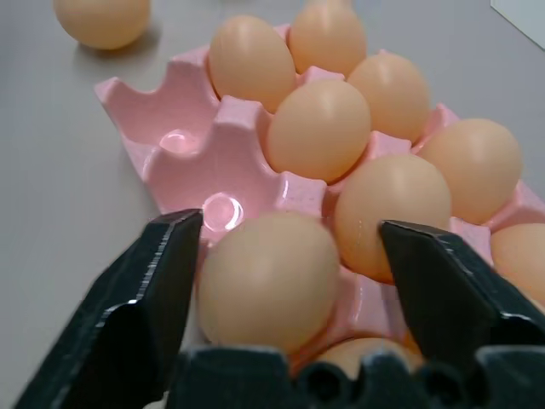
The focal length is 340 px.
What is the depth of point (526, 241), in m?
0.122
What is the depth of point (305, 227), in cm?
9.8
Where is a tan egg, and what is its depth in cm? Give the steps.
Location: (475, 152)
Edges: (454, 124), (501, 206)
Span in pixels = sqrt((501 - 454)**2 + (206 - 124)**2) = 95 px
Actual span ~ 3.9 cm
Distance from the camera = focal length * actual span / span in pixels = 340 * 3.9 / 95 = 14.0 cm
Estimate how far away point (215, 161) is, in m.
0.144
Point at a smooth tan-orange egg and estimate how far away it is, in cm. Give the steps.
Location: (394, 89)
Edges: (373, 56), (417, 139)
Span in pixels = sqrt((417 - 373)**2 + (139 - 56)**2) = 94 px
Actual span ~ 4.3 cm
Distance from the camera = focal length * actual span / span in pixels = 340 * 4.3 / 94 = 15.6 cm
